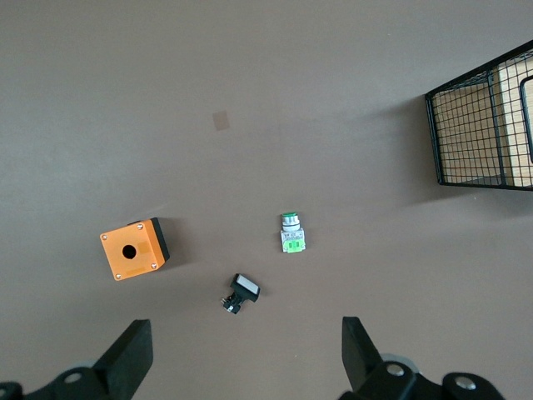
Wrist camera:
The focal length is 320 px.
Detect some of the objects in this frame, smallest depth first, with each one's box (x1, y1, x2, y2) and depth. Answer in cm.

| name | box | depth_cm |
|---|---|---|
| black wire basket | [426, 41, 533, 191] | 44.2 |
| orange box | [100, 218, 170, 281] | 49.2 |

